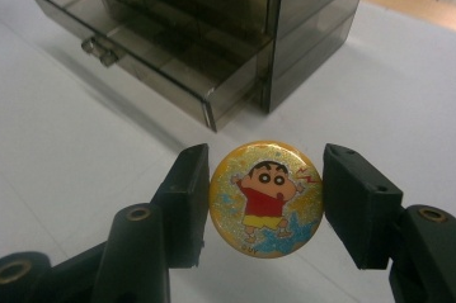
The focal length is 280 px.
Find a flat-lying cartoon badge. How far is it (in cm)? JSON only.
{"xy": [266, 204], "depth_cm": 8.5}
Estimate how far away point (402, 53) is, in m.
0.273
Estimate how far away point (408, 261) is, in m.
0.064
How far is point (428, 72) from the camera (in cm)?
25.8
